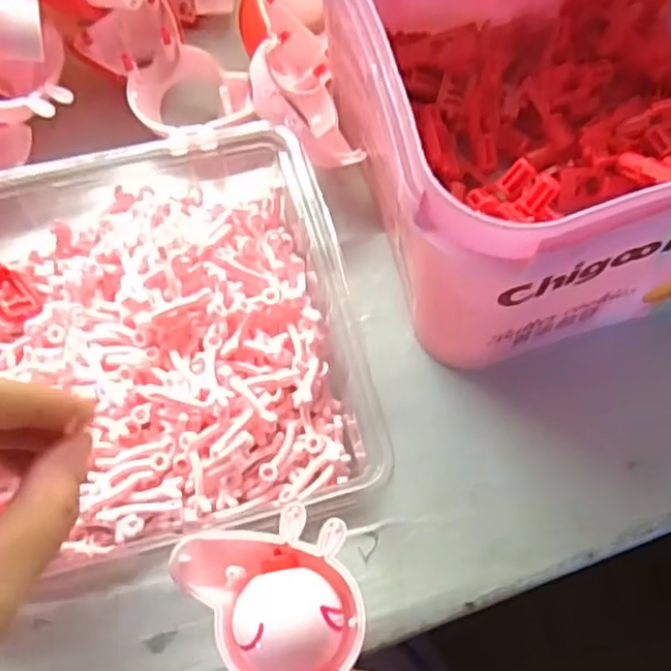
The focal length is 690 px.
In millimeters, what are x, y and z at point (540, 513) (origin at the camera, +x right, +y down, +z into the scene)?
(86, 75, 276)

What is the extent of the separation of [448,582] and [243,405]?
10.5 cm

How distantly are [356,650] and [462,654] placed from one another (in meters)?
0.81

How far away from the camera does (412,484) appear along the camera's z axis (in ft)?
0.93

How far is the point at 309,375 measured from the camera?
0.28 metres

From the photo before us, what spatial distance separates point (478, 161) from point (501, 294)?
11.7cm

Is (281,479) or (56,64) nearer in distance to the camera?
(281,479)

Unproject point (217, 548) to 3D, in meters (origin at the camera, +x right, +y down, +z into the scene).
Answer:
(-0.038, 0.071, 0.224)

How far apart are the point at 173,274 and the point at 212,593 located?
12.5cm

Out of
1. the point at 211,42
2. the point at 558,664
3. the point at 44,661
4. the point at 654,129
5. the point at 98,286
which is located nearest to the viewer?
the point at 44,661

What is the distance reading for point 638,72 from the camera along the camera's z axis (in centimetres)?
35.8

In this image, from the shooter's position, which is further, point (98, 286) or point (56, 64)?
point (56, 64)

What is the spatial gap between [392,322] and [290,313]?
0.05m

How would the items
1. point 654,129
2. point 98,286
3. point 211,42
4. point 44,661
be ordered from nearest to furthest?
point 44,661, point 98,286, point 654,129, point 211,42

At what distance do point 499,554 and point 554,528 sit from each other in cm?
2.6

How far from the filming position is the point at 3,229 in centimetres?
35.1

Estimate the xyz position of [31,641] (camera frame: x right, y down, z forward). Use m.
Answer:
(-0.114, 0.117, 0.257)

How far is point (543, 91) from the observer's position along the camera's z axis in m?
0.34

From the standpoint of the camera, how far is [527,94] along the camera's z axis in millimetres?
347

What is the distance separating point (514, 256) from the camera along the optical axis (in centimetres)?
21.2

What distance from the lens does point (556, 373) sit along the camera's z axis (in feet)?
1.00

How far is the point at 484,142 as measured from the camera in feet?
1.11

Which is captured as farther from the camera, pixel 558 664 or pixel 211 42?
pixel 558 664
